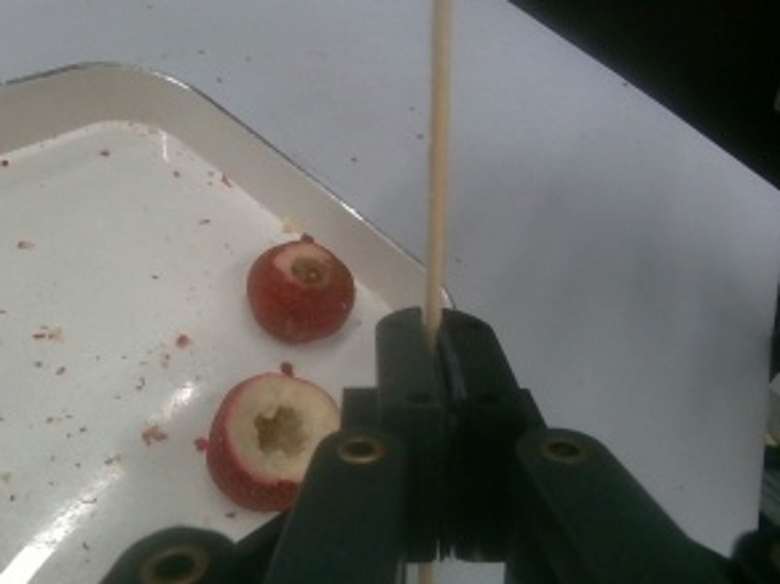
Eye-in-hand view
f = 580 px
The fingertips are six centimetres off the table.
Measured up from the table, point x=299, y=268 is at two centimetres.
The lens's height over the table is fourteen centimetres.
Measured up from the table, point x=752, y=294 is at zero centimetres.
